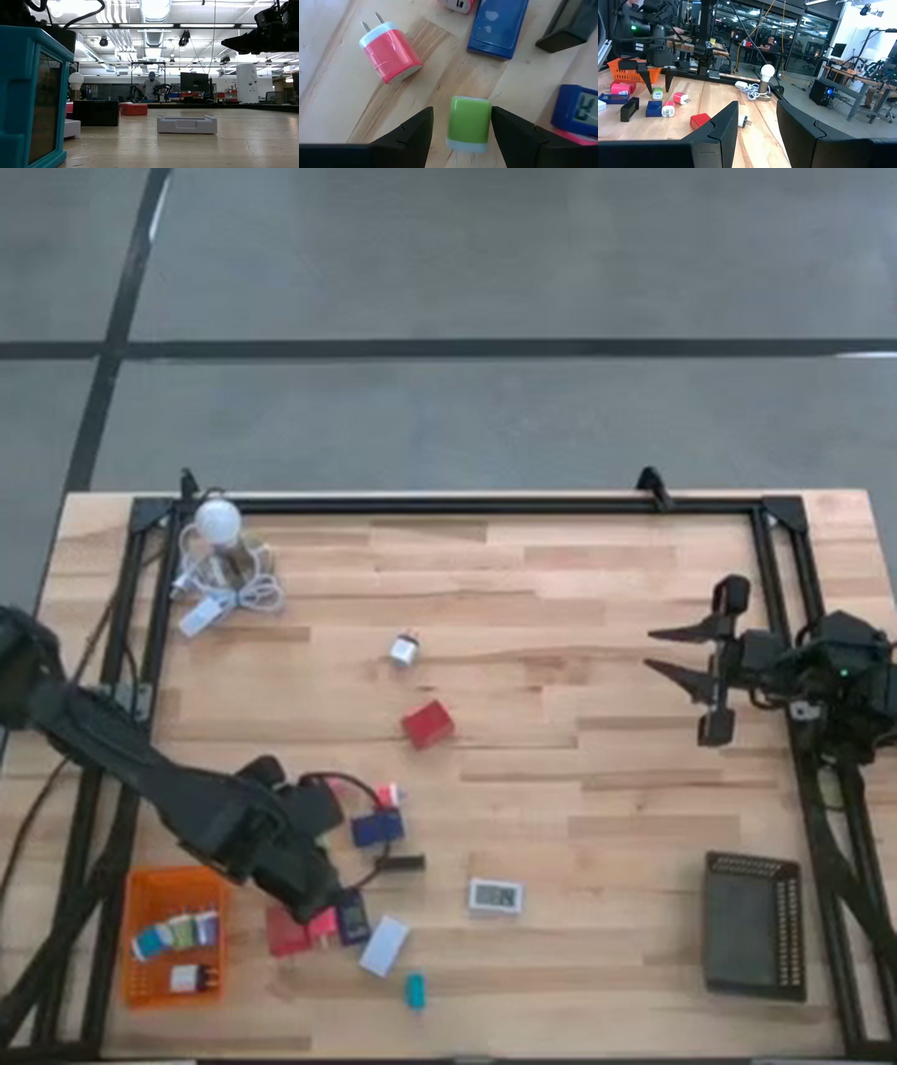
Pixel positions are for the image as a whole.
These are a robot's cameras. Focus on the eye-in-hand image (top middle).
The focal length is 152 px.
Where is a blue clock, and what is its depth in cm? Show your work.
Position in the image: (579, 108)
Endpoints: (573, 132), (584, 87)
Size in pixels = sqrt((584 - 573)^2 + (132 - 87)^2) = 46 px
True size: about 3.4 cm
Depth = focal length * true size / size in pixels = 152 * 3.4 / 46 = 11.2 cm
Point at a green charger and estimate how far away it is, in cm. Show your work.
Position in the image: (469, 122)
Endpoints: (466, 151), (472, 97)
Size in pixels = sqrt((472 - 466)^2 + (151 - 97)^2) = 54 px
True size: about 3.4 cm
Depth = focal length * true size / size in pixels = 152 * 3.4 / 54 = 9.6 cm
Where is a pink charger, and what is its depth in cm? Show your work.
Position in the image: (390, 52)
Endpoints: (370, 59), (405, 35)
Size in pixels = sqrt((405 - 370)^2 + (59 - 35)^2) = 42 px
True size: about 2.8 cm
Depth = focal length * true size / size in pixels = 152 * 2.8 / 42 = 10.1 cm
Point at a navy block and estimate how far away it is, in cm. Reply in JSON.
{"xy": [501, 25], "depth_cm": 10.4}
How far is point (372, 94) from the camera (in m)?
0.127
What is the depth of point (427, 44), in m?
0.124
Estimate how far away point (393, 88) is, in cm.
12.6
